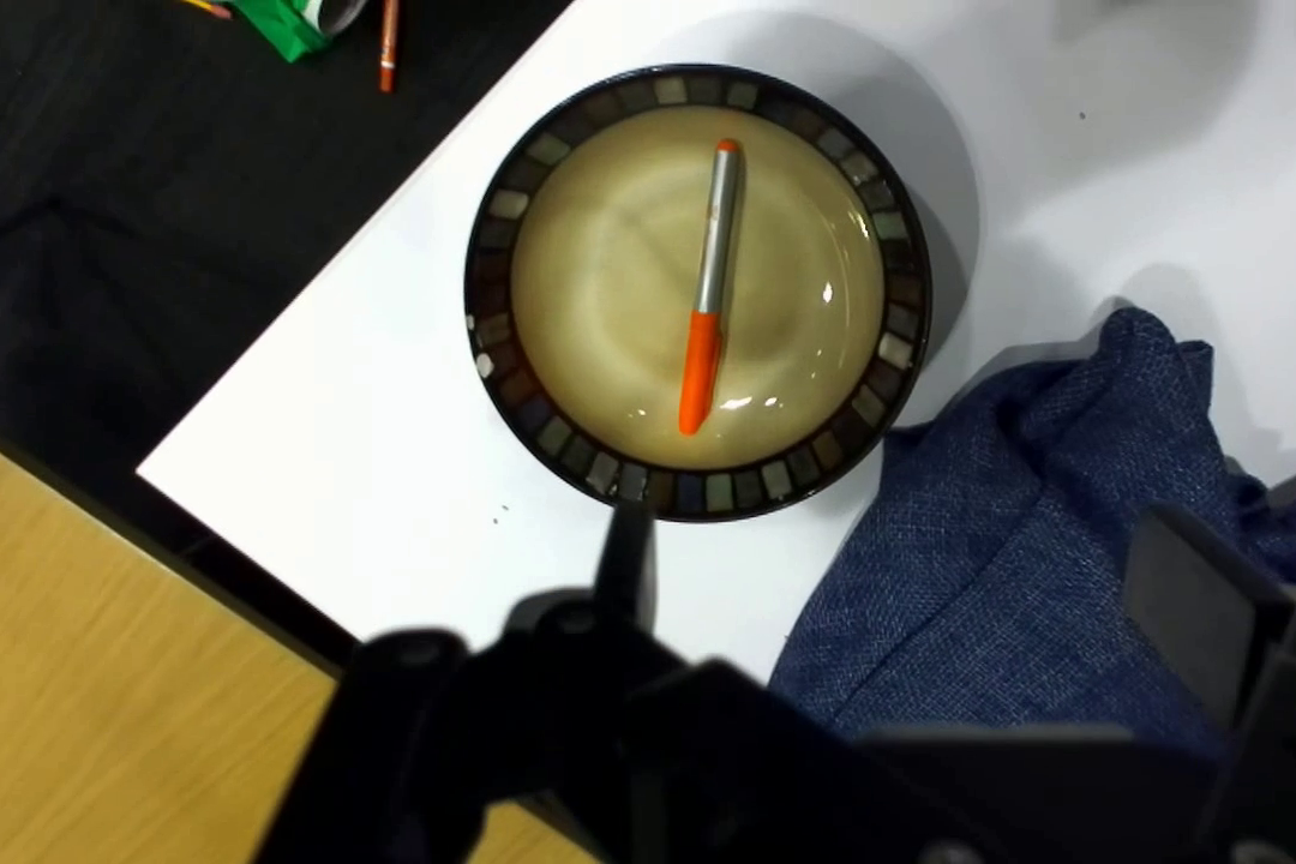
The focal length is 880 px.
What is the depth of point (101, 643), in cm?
49.4
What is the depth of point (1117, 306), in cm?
44.4
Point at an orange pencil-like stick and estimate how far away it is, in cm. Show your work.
Pixel: (703, 340)
Opposite edges: (693, 433), (728, 140)
Span in pixels = √((728 − 693)² + (433 − 140)²) = 295 px
Actual span ≈ 13.9 cm
Distance from the camera = focal length × actual span / span in pixels = 880 × 13.9 / 295 = 41.5 cm
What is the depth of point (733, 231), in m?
0.413
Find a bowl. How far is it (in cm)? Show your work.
Pixel: (592, 214)
Opposite edges: (465, 293), (930, 293)
Span in pixels = 930 − 465 = 465 px
Actual span ≈ 19.5 cm
Distance from the camera = focal length × actual span / span in pixels = 880 × 19.5 / 465 = 36.9 cm
